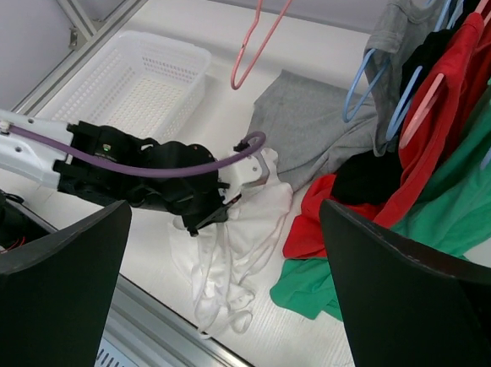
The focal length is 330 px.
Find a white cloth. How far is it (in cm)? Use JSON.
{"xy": [230, 250], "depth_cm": 56.1}
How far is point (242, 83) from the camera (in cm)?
73.2
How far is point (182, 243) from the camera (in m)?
0.582
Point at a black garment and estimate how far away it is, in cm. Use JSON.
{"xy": [367, 179], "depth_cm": 46.7}
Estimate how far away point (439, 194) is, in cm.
36.2
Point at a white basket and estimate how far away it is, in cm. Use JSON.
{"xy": [142, 86], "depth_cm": 78.9}
